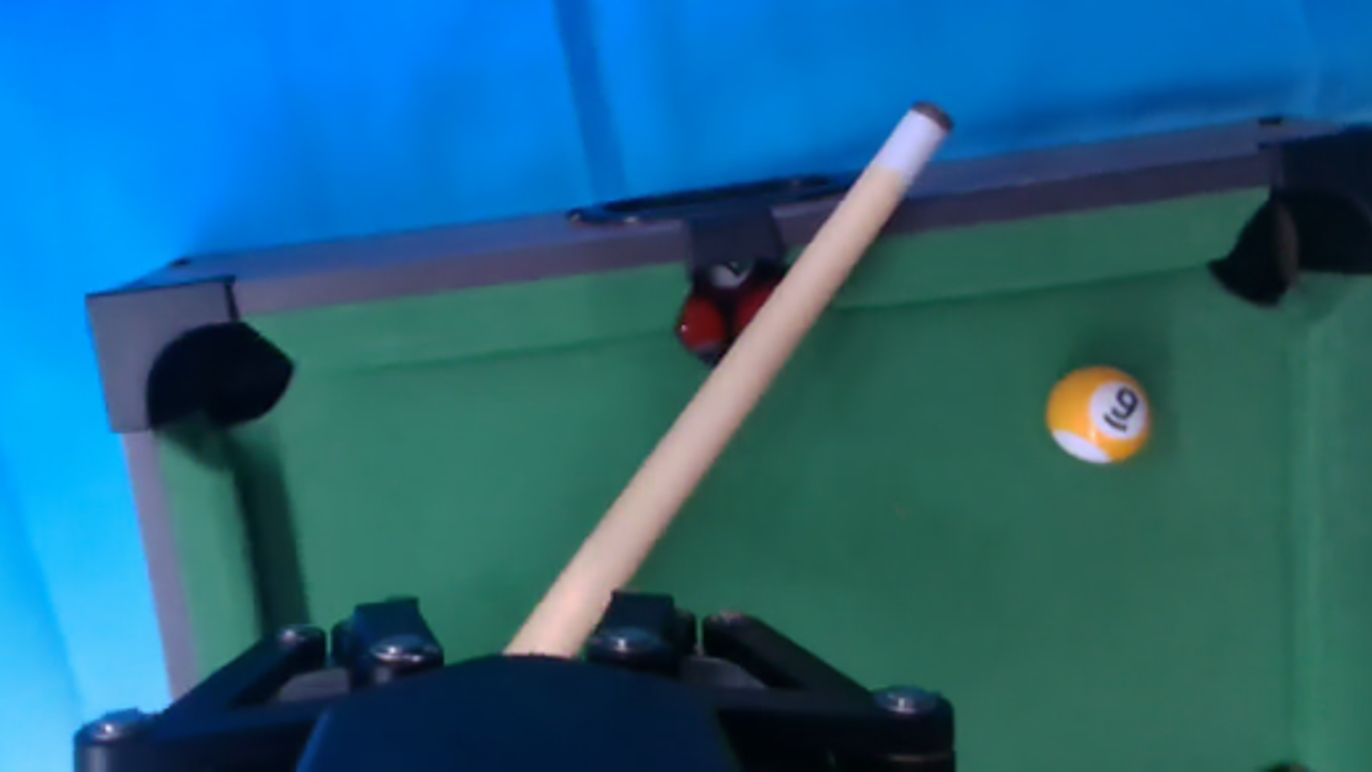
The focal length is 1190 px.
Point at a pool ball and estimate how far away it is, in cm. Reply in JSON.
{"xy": [1101, 416], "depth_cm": 31.3}
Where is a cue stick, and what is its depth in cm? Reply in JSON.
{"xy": [725, 392], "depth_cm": 30.8}
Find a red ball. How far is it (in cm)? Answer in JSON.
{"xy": [712, 315], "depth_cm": 36.0}
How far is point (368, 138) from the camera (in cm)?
38.2
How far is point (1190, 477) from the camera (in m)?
0.339
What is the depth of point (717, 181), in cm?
38.2
